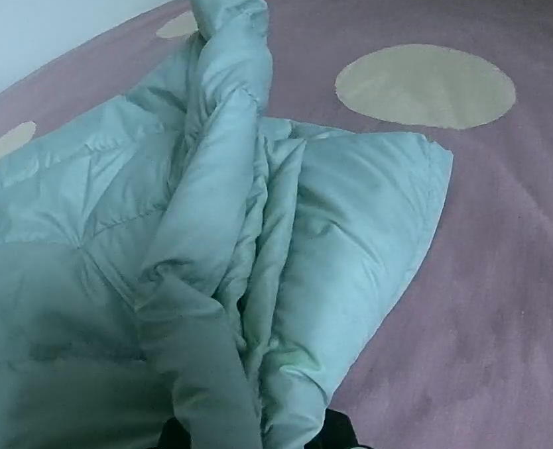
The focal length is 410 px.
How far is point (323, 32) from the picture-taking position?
26.7cm

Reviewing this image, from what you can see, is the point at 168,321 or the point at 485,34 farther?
the point at 485,34

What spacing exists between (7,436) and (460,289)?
0.527 feet

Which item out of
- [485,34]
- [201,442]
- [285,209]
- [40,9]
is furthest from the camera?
[40,9]

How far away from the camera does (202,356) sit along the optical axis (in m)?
0.099

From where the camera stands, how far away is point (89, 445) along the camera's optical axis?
10.4 cm

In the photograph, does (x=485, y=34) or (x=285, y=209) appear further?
(x=485, y=34)

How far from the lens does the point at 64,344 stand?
0.128m

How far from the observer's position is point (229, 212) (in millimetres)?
131

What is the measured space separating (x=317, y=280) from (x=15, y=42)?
24.55 inches

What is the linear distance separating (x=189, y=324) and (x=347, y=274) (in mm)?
47

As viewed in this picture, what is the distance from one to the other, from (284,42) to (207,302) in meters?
0.225

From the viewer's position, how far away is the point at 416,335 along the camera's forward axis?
0.366 ft

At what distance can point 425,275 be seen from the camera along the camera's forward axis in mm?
125

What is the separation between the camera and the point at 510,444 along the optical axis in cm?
8.2

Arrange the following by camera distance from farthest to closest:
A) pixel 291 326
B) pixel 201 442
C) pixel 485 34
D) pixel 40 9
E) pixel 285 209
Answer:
pixel 40 9 > pixel 485 34 > pixel 285 209 > pixel 291 326 > pixel 201 442

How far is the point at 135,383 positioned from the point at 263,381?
0.155 ft

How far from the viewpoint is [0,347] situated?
132 mm

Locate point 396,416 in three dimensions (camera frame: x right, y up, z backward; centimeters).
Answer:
(3.3, -5.1, -9.7)

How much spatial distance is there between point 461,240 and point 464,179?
3.0 cm

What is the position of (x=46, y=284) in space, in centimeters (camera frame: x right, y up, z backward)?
(-9.3, -2.2, -14.5)

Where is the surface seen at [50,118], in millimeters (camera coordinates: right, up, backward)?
(-198, 101, -317)

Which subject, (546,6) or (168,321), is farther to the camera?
(546,6)
